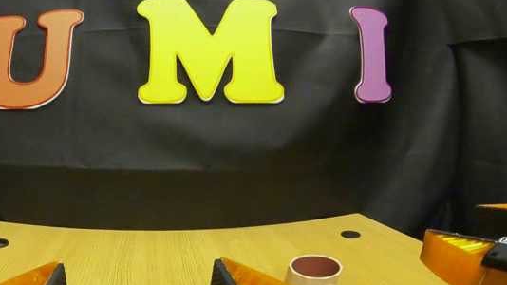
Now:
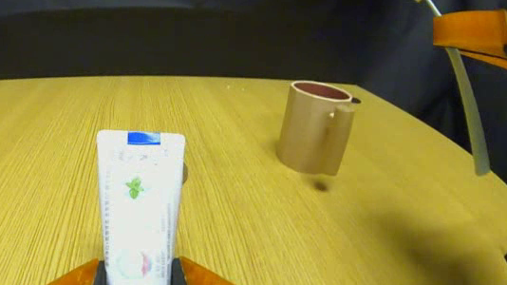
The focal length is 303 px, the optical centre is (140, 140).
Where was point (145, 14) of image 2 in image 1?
[159, 173]
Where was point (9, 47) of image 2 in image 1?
[28, 194]
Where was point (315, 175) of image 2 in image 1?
out of view
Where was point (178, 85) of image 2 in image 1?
[189, 241]
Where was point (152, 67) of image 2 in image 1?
[164, 222]
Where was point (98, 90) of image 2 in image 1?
[114, 248]
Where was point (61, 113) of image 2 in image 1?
[81, 275]
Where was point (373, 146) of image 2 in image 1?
out of view
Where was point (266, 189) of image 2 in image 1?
out of view
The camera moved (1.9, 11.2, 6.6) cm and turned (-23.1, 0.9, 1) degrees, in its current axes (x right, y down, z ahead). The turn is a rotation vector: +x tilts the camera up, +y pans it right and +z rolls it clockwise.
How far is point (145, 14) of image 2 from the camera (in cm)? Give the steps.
In image 1: (159, 173)
Lens distortion: too large to triangulate
Depth by eye ≈ 58.8 cm
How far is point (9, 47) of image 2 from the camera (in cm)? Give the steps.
In image 1: (28, 194)
Lens distortion: too large to triangulate
Depth by eye ≈ 61.5 cm
